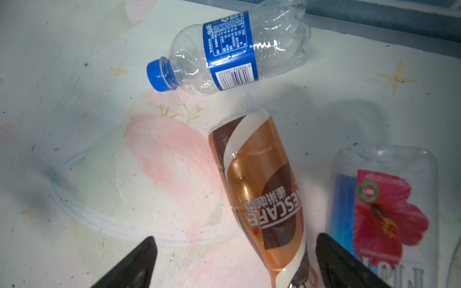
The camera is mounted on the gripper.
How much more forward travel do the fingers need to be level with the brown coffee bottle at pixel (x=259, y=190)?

0.03 meters or so.

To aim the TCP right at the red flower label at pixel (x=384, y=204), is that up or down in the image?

Head up to aim at the red flower label at pixel (x=384, y=204).

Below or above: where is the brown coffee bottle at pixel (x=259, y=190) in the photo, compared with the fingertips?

In the photo, the brown coffee bottle at pixel (x=259, y=190) is above the fingertips.

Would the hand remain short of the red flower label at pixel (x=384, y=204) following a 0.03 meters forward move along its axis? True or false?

False.

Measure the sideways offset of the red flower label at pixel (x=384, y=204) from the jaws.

My estimate is 0.10 meters to the right.

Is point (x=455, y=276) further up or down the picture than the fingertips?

Point (x=455, y=276) is further down in the picture.

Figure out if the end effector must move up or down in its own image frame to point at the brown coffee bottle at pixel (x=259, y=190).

Head up to aim at the brown coffee bottle at pixel (x=259, y=190).

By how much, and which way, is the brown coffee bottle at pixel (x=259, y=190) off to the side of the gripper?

For the brown coffee bottle at pixel (x=259, y=190): 0.02 meters to the right.

